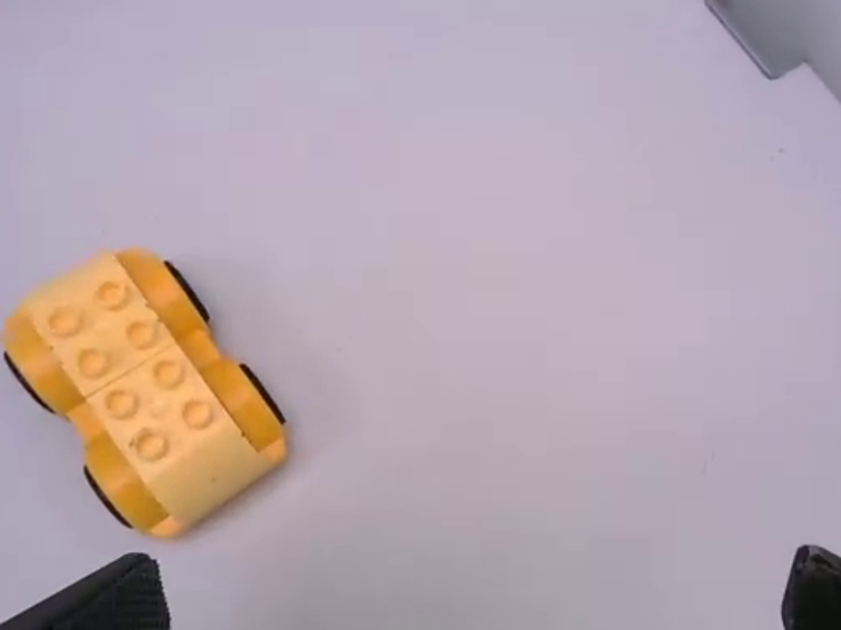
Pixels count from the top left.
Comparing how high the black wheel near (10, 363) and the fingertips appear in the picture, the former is higher.
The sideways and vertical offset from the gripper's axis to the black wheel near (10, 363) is 149 millimeters to the left and 21 millimeters down.
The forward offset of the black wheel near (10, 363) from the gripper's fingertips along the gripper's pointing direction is 113 millimeters.
